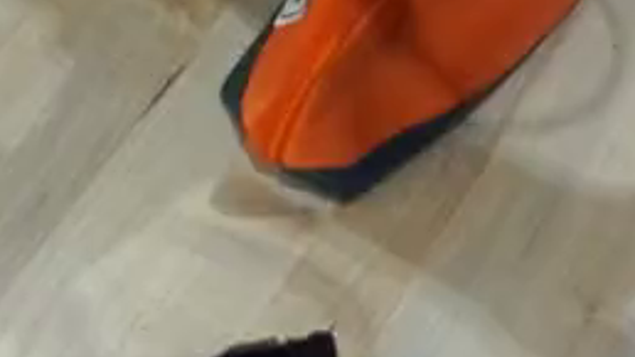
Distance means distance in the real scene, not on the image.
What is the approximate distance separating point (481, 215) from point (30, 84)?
0.665ft

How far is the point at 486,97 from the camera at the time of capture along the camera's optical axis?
41.6 centimetres

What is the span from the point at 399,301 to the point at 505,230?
0.06 meters

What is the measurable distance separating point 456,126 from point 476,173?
0.92 inches

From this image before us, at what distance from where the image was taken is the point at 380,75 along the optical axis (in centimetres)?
34.1

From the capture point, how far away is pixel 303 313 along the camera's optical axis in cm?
37.4

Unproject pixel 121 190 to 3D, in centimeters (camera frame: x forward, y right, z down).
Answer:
(38.3, -8.2, 0.6)

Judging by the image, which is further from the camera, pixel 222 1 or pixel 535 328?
pixel 222 1

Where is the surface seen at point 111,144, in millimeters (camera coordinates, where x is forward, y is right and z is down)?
(389, -87, -14)

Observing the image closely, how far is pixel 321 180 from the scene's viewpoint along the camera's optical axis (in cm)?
38.5

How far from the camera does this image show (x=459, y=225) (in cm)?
39.4

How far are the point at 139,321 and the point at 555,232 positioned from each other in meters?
0.19

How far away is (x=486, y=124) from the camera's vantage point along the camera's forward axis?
41.2 cm

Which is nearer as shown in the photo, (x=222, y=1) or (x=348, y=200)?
(x=348, y=200)

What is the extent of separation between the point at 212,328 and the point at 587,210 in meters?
0.18

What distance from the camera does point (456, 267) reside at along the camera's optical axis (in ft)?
1.27

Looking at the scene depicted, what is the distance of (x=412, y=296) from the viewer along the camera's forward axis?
0.38 metres

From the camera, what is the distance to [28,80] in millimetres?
394

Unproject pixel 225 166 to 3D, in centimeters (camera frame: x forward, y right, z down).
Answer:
(39.1, -4.0, -0.5)

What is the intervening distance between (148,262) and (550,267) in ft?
0.57

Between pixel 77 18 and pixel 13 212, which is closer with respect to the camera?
pixel 13 212
